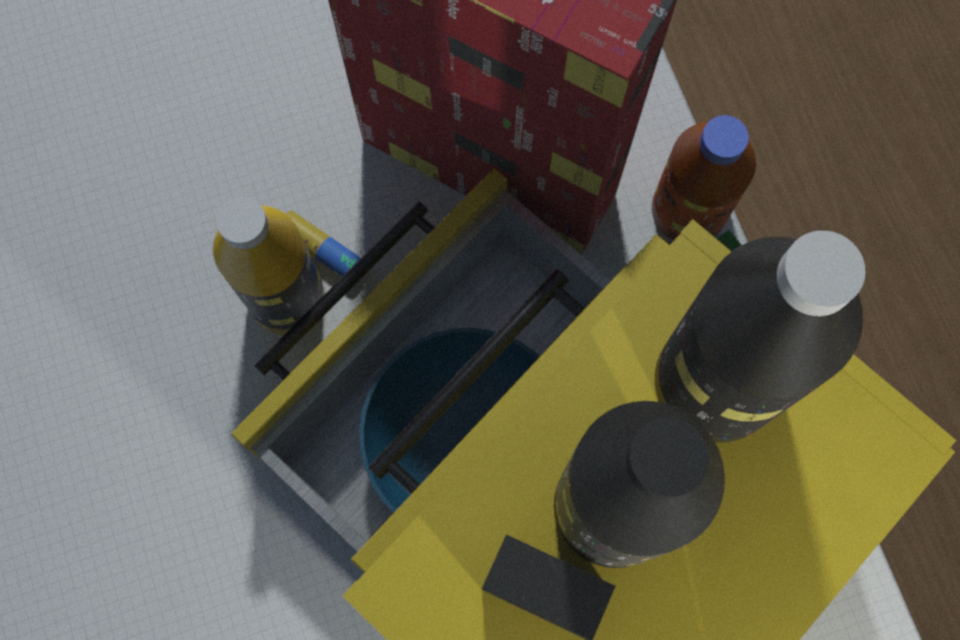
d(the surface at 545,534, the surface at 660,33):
28 cm
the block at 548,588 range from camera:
57 cm
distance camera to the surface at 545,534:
61 cm
